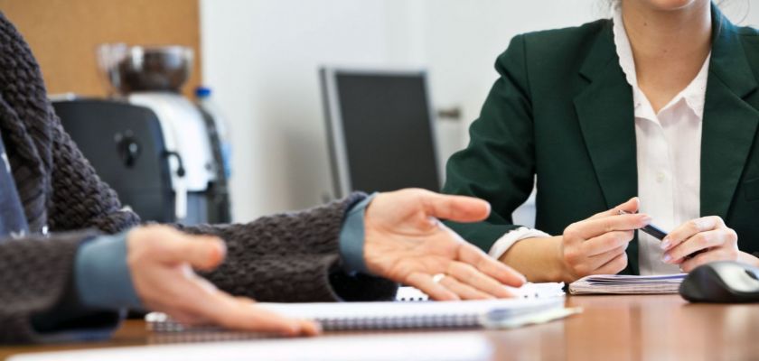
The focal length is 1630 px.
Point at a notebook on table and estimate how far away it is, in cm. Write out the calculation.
Pixel: (402, 314)
Endpoints: (145, 318), (576, 310)
Span in pixels = √((576 - 145)² + (318 - 310)²) = 431 px
Physical span ≈ 30.3 cm
Depth = focal length × physical span / span in pixels = 1630 × 30.3 / 431 = 114.6 cm
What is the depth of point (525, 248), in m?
1.768
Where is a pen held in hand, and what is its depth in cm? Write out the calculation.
Pixel: (660, 235)
Endpoints: (619, 211), (696, 254)
Span in pixels = √((696 - 619)² + (254 - 211)²) = 88 px
Physical span ≈ 8.7 cm
Depth = focal length × physical span / span in pixels = 1630 × 8.7 / 88 = 161.1 cm
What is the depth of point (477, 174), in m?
1.955
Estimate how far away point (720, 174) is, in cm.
188.5
